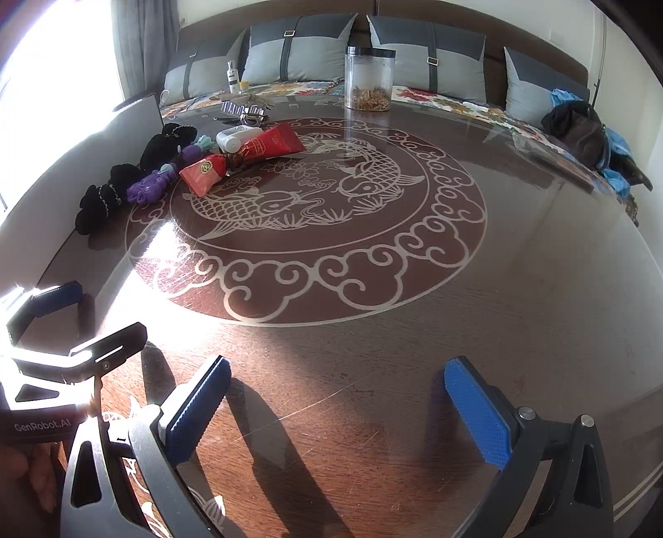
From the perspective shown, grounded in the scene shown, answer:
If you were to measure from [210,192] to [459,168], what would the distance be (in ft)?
0.837

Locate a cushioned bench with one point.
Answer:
[332,54]

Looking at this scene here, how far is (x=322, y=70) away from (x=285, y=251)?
1181 mm

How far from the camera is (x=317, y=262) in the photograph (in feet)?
0.498

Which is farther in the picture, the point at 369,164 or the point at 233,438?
the point at 369,164

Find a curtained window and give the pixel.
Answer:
[54, 54]

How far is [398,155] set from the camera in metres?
0.241

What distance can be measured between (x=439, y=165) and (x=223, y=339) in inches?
10.01

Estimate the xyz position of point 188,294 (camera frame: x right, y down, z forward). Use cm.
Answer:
(-9.0, 0.6, 13.9)

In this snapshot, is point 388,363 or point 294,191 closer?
point 388,363

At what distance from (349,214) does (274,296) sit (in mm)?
82

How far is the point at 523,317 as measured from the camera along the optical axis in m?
0.127

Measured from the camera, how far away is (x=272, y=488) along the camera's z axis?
0.262 feet

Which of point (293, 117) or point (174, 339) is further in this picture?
point (293, 117)

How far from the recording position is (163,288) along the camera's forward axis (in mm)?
141

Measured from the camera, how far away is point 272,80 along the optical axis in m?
0.909

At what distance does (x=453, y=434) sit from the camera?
3.64 inches

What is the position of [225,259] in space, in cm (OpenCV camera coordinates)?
(-7.2, -1.6, 15.5)

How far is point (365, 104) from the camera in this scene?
1.135 feet
